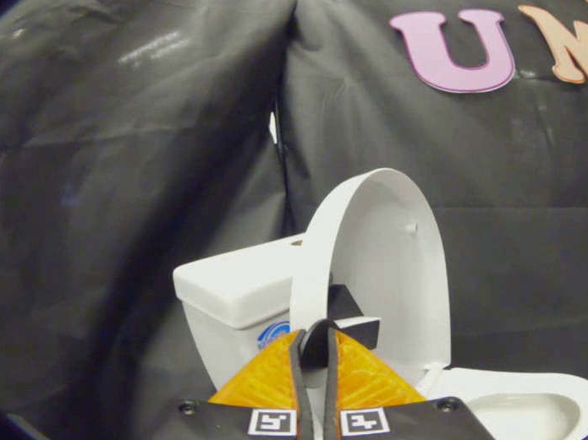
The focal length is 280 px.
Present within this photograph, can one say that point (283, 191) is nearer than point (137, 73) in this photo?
No

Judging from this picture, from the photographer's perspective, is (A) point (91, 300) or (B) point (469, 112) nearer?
(A) point (91, 300)

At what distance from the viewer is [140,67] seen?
13.92 inches

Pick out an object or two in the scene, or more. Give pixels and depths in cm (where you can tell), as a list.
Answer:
- small square black-and-white marker [272,421]: 5.9 cm
- tank [237,287]
- open white bowl [536,418]

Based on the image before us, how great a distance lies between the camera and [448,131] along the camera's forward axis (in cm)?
52.9

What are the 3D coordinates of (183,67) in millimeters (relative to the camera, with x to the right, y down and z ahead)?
(-217, -328, 415)

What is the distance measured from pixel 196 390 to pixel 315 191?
555mm

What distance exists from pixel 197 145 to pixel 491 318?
2.607ft

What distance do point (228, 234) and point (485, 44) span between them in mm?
795

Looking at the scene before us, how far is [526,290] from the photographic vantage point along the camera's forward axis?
46.9 cm

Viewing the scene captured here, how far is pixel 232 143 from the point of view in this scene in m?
0.548

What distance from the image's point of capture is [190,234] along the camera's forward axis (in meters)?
0.474

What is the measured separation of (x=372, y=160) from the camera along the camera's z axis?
0.617m

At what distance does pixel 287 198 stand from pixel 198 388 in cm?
51.7

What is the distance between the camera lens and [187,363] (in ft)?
1.273

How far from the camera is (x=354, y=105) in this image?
620mm

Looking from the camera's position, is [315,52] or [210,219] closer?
[210,219]

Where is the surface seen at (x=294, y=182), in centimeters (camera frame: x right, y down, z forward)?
(0.1, -10.4, 67.3)
